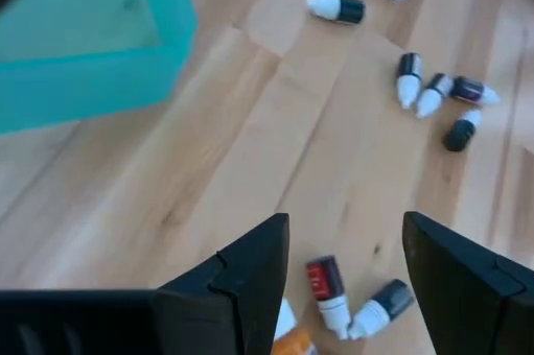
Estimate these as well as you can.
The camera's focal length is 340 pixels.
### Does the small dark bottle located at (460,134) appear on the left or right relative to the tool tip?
Right, judging by the image.

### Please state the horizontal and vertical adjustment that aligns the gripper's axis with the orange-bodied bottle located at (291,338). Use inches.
Move the gripper 0.9 inches left and 3.3 inches down.

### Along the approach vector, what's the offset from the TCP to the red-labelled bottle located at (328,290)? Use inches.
Estimated 2.6 inches.

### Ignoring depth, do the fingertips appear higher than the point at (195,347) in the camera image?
Yes.

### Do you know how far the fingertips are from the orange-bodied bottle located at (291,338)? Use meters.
roughly 0.093 meters

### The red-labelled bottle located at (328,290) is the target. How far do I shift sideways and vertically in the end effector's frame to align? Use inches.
To center the red-labelled bottle located at (328,290) on the tool axis, the gripper moves 0.2 inches left and 3.1 inches down.

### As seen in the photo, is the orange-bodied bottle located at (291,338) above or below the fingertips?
The orange-bodied bottle located at (291,338) appears below the fingertips in the photo.

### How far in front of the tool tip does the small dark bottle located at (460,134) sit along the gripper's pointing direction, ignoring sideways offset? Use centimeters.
Looks like 17.8 centimeters.

